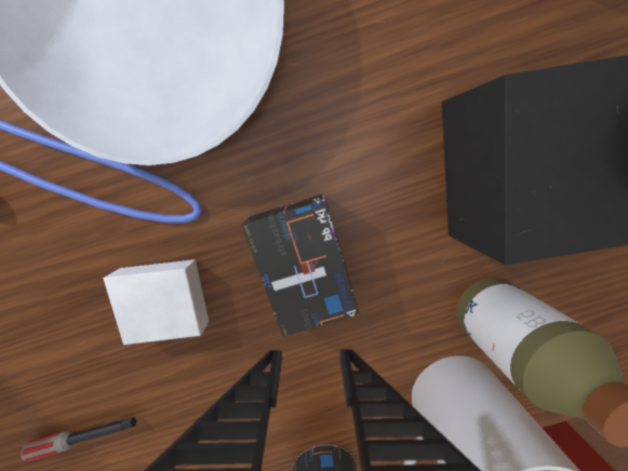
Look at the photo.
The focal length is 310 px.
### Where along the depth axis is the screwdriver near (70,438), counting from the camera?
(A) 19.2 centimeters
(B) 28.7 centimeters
(B)

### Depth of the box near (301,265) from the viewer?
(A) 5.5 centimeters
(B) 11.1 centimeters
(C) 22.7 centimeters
(C)

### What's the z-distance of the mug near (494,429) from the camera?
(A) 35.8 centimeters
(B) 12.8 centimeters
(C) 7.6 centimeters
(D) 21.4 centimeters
(D)

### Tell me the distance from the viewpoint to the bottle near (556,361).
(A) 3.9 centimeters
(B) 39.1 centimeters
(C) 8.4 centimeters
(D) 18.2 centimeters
(D)

